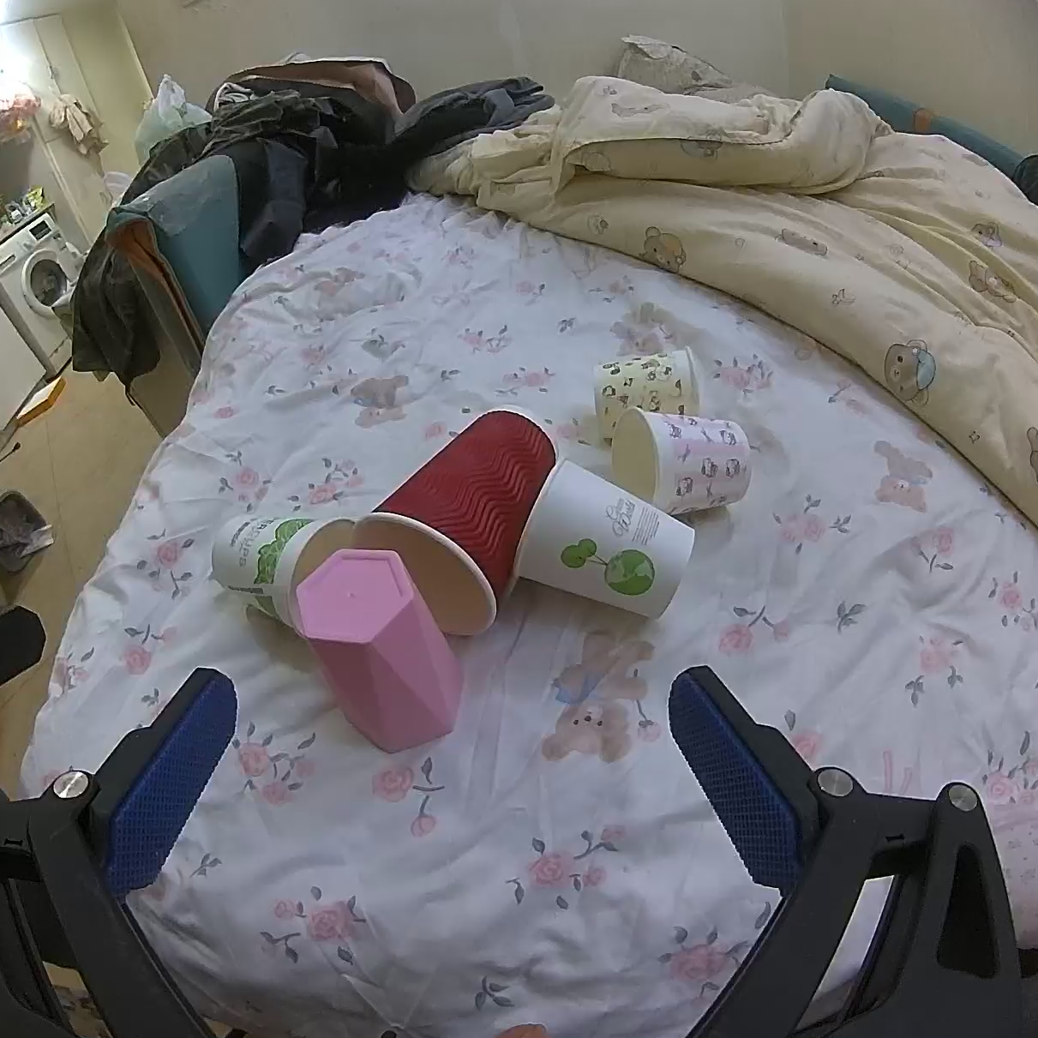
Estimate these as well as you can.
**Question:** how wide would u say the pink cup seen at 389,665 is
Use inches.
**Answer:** 2.1 in

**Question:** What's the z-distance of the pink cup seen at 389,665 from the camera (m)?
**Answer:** 0.206 m

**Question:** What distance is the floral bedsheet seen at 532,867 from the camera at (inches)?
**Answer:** 7.7 in

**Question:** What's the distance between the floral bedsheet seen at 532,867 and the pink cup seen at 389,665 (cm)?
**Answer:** 11.3 cm

